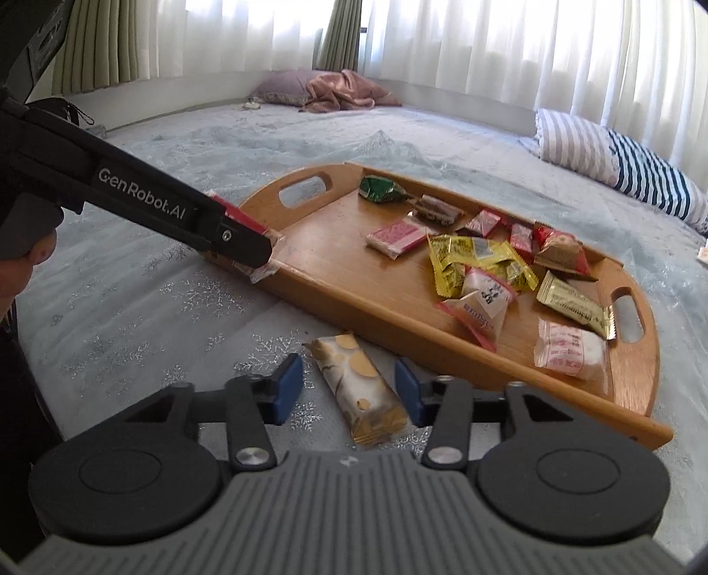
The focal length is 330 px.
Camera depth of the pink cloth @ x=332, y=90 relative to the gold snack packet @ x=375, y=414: farther.
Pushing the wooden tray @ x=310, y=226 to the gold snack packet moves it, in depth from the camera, closer
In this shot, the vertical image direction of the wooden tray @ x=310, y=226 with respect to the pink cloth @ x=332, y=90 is down.
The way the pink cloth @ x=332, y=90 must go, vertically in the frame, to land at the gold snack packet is down.
